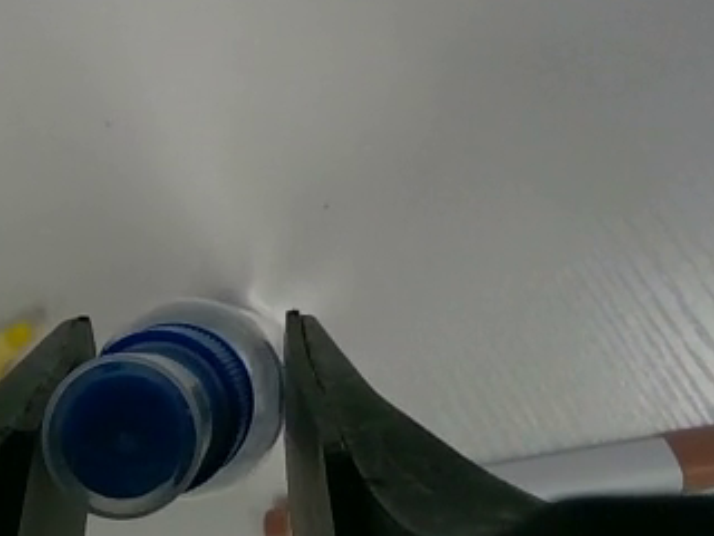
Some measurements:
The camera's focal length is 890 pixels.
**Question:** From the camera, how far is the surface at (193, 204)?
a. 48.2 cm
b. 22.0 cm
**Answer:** b.

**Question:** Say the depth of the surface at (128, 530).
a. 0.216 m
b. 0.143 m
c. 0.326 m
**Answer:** a.

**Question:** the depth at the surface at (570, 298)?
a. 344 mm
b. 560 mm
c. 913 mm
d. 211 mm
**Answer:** d.

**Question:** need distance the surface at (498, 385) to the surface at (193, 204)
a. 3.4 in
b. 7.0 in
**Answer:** a.

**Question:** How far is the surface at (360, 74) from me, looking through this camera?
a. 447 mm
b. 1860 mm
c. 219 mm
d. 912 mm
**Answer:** c.

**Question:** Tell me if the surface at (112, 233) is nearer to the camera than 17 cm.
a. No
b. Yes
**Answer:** a.

